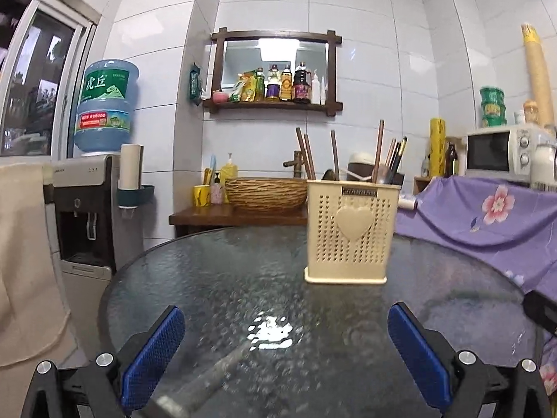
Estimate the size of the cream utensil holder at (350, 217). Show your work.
Real size ~ 13.1 cm
Opposite edges: (307, 231), (393, 234)
Size in the image = sqrt((393 - 307)**2 + (234 - 231)**2) = 86 px
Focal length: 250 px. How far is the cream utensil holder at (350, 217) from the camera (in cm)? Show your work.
Depth = focal length * real size / size in the image = 250 * 13.1 / 86 = 38.1 cm
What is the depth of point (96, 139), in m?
0.719
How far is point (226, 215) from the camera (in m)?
0.984
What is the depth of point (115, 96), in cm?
70.8
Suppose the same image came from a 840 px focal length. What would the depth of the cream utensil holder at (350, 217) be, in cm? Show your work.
Depth = focal length * real size / size in the image = 840 * 13.1 / 86 = 128.0 cm
